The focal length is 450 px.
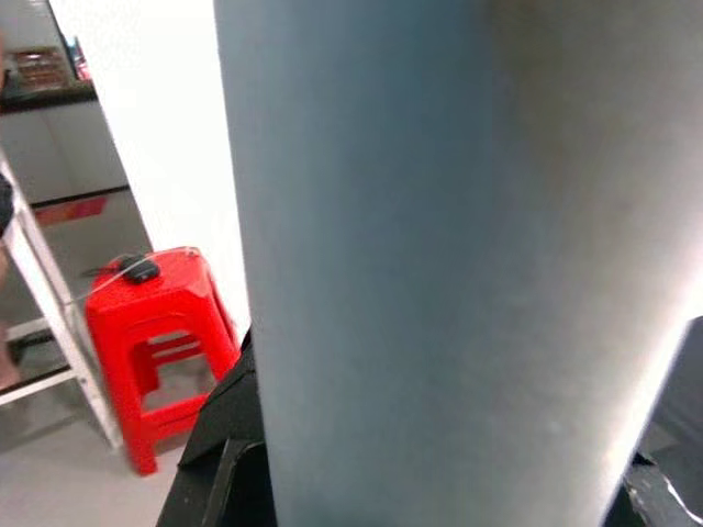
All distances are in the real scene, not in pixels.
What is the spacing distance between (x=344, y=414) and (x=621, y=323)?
35 mm

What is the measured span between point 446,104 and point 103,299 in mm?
1054

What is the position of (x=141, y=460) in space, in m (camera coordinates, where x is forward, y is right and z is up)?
(1.053, -0.511, -0.489)

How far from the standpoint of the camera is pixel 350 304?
0.163ft

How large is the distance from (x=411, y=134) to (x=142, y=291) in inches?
40.51

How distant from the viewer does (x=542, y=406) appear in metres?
0.054

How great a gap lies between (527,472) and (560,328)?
0.022 meters

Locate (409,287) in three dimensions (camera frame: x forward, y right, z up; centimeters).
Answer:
(4.8, 0.6, -0.3)

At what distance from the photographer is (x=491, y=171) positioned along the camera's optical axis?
42mm

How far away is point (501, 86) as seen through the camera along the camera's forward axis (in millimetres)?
40

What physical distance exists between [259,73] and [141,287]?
40.76 inches

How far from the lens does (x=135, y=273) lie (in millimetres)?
995

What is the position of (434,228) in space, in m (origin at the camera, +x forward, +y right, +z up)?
(0.045, 0.008, 0.003)

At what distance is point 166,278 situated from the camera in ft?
3.241

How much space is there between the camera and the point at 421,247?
46mm

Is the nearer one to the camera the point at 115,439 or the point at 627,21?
the point at 627,21

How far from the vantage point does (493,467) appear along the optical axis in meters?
0.057

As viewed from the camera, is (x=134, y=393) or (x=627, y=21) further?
(x=134, y=393)

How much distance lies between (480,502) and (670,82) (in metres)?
0.054

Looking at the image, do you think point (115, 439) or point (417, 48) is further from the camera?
point (115, 439)

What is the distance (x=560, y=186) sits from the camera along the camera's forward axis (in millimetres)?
43
